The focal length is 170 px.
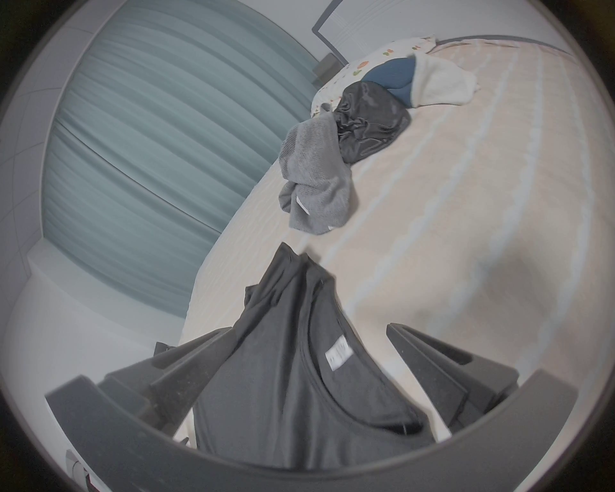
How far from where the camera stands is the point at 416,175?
0.18 metres

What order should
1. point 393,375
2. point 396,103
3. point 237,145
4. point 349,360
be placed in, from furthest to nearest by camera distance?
point 237,145, point 396,103, point 349,360, point 393,375

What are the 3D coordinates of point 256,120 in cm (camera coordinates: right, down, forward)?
(-38.1, -95.5, 104.5)

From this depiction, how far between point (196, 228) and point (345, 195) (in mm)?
1566

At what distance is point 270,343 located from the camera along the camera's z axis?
8.66 inches

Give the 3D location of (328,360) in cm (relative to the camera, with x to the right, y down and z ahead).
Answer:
(2.3, 12.0, 15.2)

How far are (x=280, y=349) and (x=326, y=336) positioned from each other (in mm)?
68

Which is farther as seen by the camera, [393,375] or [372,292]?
[372,292]

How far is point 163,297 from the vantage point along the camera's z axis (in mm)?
1662

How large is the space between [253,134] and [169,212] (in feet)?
3.25

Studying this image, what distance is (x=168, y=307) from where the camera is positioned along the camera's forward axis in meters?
1.77

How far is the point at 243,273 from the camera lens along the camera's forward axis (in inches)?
17.04

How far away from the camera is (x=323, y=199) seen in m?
0.22

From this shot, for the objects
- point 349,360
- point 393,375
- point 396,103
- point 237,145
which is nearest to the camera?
point 393,375

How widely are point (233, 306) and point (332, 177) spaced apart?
37.4 cm

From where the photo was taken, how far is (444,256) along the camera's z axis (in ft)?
0.40

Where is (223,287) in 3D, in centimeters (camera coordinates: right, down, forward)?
(-28.4, 14.0, 51.8)

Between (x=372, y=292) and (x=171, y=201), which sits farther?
(x=171, y=201)

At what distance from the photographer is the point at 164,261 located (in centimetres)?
142.1

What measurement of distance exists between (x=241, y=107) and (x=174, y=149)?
2.011 ft

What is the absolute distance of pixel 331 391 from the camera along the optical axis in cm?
13.0

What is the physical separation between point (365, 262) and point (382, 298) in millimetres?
47
